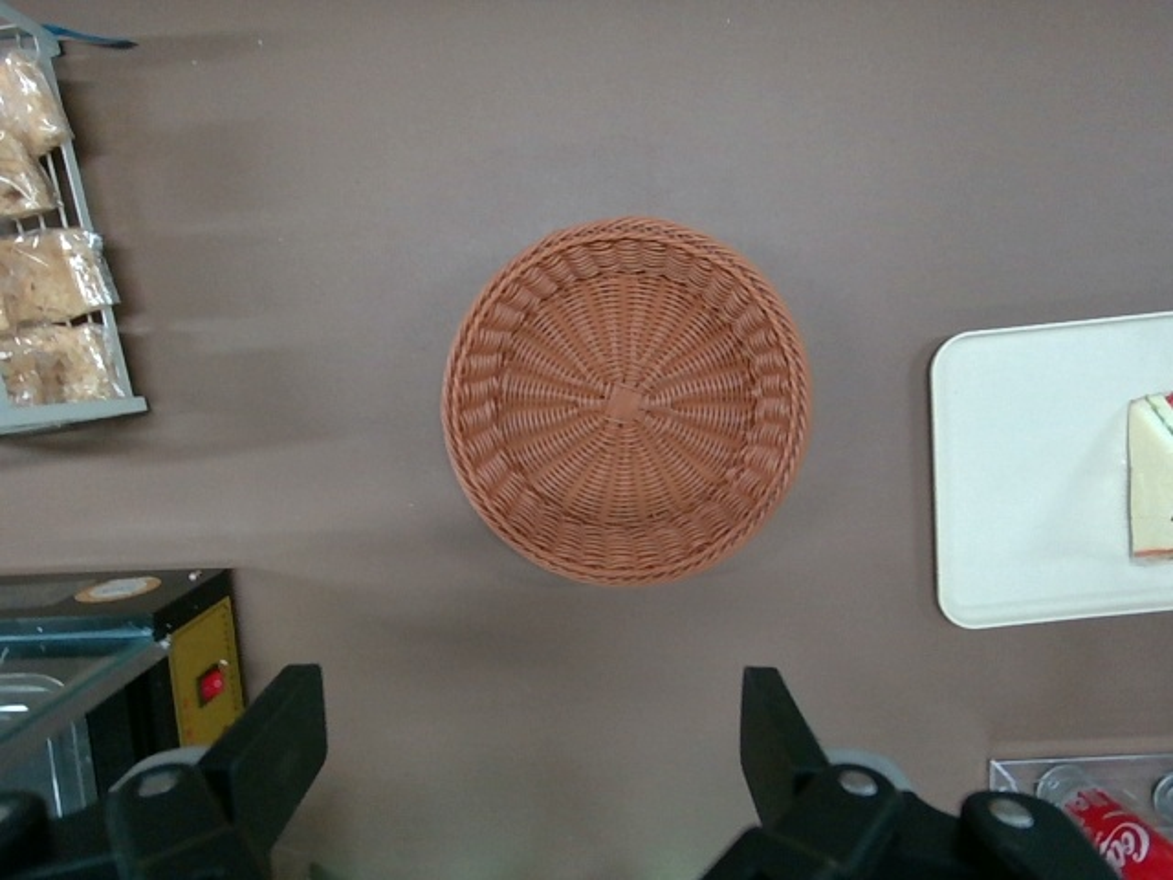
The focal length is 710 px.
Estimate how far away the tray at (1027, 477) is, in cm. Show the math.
True size ~ 26.6 cm
Opposite edges: (1049, 325), (1059, 620)
Size in the image = sqrt((1059 - 1049)**2 + (620 - 325)**2) = 295 px
Distance from the camera = focal length * true size / size in the image = 710 * 26.6 / 295 = 64.0 cm
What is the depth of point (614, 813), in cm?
67.5
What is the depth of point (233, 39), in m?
0.58
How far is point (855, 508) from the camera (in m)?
0.63
